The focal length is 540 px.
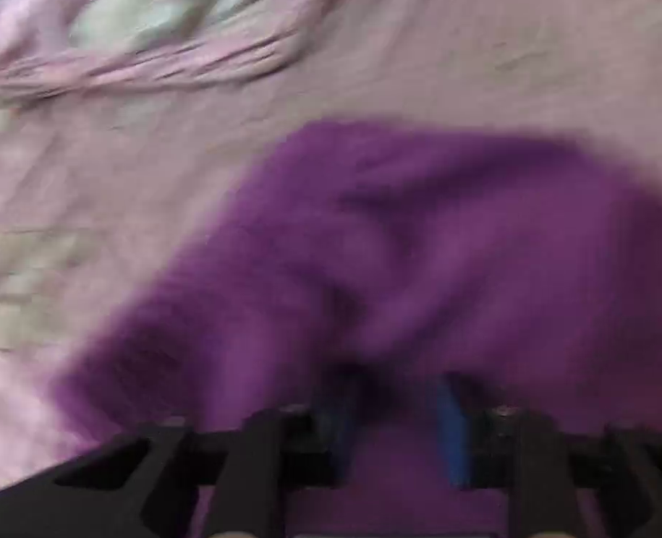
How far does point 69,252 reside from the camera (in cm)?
20.9

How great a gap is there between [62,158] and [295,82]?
0.122 m

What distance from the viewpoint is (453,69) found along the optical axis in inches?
10.84

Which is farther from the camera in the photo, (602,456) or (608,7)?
(608,7)

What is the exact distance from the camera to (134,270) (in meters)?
0.207

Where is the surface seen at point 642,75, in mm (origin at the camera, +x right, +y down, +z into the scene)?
(194, -124, 287)

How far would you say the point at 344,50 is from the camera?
10.92 inches

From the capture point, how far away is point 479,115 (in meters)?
0.258

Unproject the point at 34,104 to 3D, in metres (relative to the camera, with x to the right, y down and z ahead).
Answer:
(-0.159, -0.084, 0.246)

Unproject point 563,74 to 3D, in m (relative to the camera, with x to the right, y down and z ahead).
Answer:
(0.132, -0.114, 0.280)

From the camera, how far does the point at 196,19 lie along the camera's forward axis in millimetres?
267

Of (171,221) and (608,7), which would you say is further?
(608,7)

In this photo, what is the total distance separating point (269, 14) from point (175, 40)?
5.4 cm

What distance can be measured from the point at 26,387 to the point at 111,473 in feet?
0.416

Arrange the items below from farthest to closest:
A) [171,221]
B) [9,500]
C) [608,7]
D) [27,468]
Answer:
1. [608,7]
2. [171,221]
3. [27,468]
4. [9,500]

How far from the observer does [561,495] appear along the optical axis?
0.217ft

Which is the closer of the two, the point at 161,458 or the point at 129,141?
the point at 161,458

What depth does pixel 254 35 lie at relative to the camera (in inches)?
10.61

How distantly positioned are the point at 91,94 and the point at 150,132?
0.046 m

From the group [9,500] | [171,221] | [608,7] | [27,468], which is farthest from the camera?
[608,7]

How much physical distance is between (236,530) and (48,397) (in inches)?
5.81

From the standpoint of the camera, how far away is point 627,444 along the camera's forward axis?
3.00 inches

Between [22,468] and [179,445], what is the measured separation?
12.3 cm
